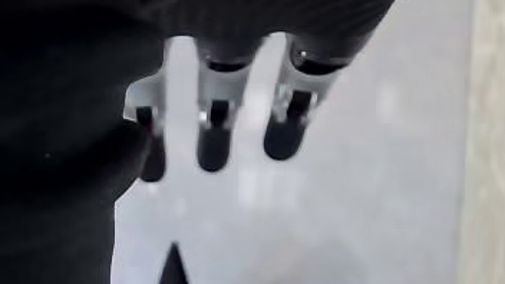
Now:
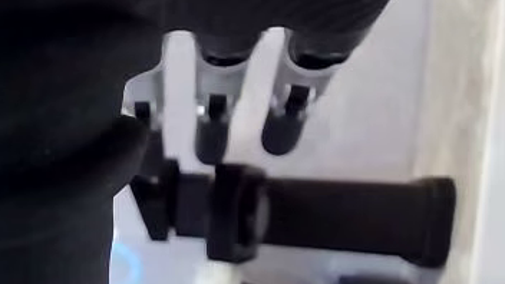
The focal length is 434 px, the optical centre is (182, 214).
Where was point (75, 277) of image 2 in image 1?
on the gripper
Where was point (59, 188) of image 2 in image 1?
on the gripper
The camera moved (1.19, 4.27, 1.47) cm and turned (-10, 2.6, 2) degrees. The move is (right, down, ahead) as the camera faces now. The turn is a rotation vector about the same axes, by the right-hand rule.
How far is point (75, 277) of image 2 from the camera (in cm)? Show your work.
Same point in image 1: it moves with the camera, so can't triangulate
Depth by eye ≈ 6.3 cm
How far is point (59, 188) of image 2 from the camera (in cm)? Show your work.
Same point in image 1: it moves with the camera, so can't triangulate
Depth by eye ≈ 5.5 cm
